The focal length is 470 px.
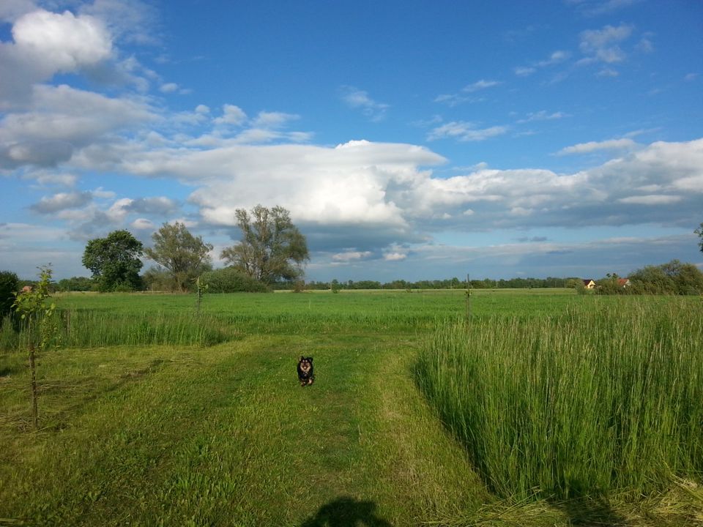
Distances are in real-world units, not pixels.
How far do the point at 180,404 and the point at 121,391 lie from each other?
4.99 feet

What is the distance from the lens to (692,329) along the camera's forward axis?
7.94 meters

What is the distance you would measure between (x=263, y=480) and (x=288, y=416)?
2166 millimetres

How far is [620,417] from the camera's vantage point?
4.83 metres

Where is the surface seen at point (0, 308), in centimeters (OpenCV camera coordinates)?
(-1080, 139, 1442)

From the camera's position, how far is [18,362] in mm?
10961

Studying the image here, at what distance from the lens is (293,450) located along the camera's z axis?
5.43 meters

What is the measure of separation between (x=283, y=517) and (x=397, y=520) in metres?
0.96

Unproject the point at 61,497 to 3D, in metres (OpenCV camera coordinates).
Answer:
(-2.54, 2.05, 4.10)

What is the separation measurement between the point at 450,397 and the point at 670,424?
2.54 m

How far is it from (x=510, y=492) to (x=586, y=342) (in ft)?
10.0

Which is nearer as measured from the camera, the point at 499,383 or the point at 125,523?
the point at 125,523

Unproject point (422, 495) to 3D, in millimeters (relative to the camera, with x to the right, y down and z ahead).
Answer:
(655, 2148, 4344)

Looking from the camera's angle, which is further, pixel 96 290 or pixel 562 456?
pixel 96 290

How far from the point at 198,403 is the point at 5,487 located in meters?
3.25

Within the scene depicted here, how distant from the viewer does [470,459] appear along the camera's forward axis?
17.1 feet

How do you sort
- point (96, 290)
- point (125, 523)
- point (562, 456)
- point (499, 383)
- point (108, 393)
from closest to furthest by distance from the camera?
point (125, 523) → point (562, 456) → point (499, 383) → point (108, 393) → point (96, 290)

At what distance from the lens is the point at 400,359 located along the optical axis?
468 inches

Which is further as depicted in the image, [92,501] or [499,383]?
[499,383]

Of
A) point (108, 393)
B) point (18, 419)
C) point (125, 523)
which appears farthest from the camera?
point (108, 393)

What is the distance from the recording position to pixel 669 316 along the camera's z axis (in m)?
9.21

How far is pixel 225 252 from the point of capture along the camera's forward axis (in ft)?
231

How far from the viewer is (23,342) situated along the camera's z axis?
527 inches
